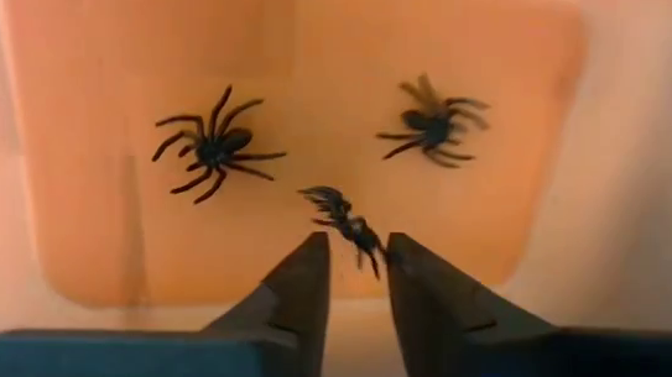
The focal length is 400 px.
In this image, which is closer: the spot at (67, 61) or the spot at (473, 25)?
A) the spot at (67, 61)
B) the spot at (473, 25)
=> A
Which sits in front relative to the camera, the spot at (368, 283) or the orange tray near (88, 207)?
A) the spot at (368, 283)
B) the orange tray near (88, 207)
=> B
From the camera, how far is the spot at (522, 230)?
A) 0.089 meters
B) 0.163 meters
C) 0.299 meters
D) 0.549 meters
=> B
